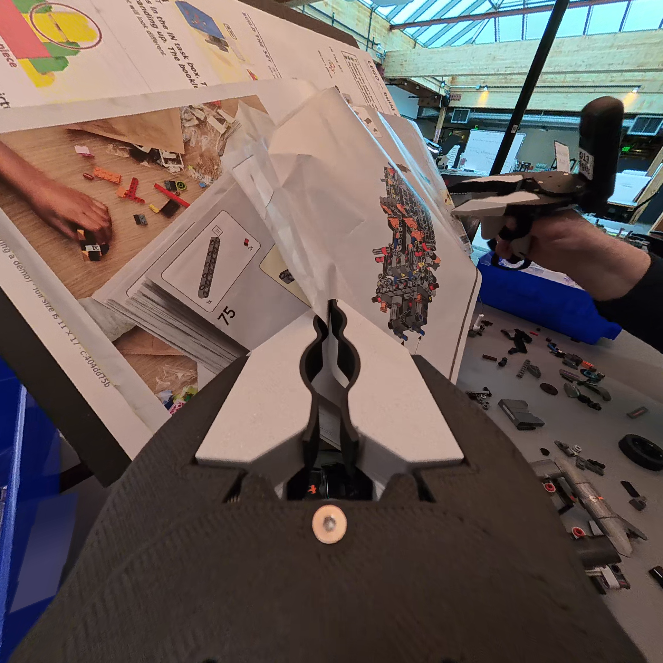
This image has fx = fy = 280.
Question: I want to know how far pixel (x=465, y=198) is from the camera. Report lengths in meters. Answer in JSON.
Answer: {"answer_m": 0.394}

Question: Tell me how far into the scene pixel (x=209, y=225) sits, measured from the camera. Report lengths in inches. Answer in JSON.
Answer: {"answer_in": 6.1}

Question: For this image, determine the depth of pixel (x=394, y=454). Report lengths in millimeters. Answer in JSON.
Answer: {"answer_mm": 64}

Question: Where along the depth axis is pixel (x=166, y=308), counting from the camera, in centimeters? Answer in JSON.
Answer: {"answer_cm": 13.9}

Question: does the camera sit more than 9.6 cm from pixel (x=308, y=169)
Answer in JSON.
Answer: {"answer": true}

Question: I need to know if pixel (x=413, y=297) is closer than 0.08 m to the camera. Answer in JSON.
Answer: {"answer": false}

